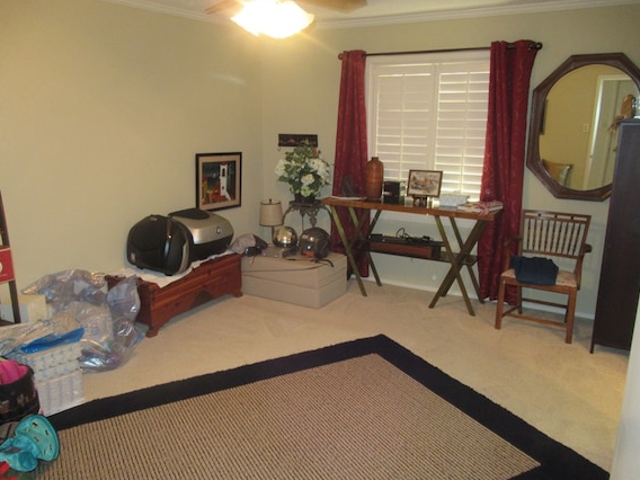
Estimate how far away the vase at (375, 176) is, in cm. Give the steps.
Endpoints: (374, 156), (374, 201)
True size ≈ 39.7 cm
Size in pixels = 201 − 156 = 45 px
Focal length ≈ 510 px
Depth = focal length × true size / size in pixels = 510 × 39.7 / 45 = 449.9 cm
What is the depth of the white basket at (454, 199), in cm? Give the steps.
Endpoints: (438, 200), (468, 200)
True size ≈ 23.9 cm
Size in pixels = 468 − 438 = 30 px
Depth = focal length × true size / size in pixels = 510 × 23.9 / 30 = 406.3 cm
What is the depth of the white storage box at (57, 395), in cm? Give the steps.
Endpoints: (39, 400), (83, 386)
True size ≈ 25.5 cm
Size in pixels = √((83 − 39)² + (400 − 386)²) = 46 px
Depth = focal length × true size / size in pixels = 510 × 25.5 / 46 = 282.7 cm
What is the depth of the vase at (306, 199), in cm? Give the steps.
Endpoints: (294, 197), (316, 199)
True size ≈ 21.1 cm
Size in pixels = √((316 − 294)² + (199 − 197)²) = 22 px
Depth = focal length × true size / size in pixels = 510 × 21.1 / 22 = 489.1 cm
